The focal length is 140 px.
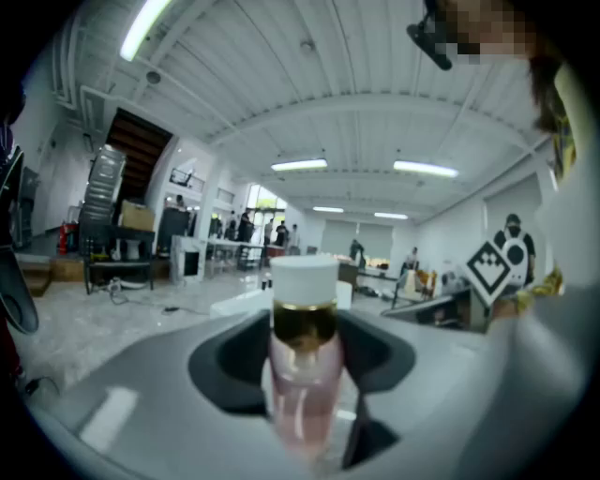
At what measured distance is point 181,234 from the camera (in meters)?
2.315

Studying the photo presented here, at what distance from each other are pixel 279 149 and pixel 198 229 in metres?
2.320

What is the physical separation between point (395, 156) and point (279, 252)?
423.5 cm

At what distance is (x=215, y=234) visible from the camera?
115.22 inches

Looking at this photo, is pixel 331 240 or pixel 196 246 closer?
pixel 196 246

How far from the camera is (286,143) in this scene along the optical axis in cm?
241.7

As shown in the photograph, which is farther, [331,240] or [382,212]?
[331,240]

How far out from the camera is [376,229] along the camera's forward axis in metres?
5.367

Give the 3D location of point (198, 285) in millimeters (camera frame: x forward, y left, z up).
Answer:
(2055, 1766, -767)

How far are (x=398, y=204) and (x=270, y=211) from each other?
5052 mm

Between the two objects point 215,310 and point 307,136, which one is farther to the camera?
point 307,136

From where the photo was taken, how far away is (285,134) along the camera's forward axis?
215.5cm

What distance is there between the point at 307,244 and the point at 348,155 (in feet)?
12.941

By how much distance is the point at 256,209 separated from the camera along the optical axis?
6395mm

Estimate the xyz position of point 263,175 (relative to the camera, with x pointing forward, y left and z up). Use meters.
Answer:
(3.894, 1.106, 1.927)

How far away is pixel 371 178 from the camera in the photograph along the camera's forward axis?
9.186 ft

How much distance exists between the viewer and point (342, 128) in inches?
71.92
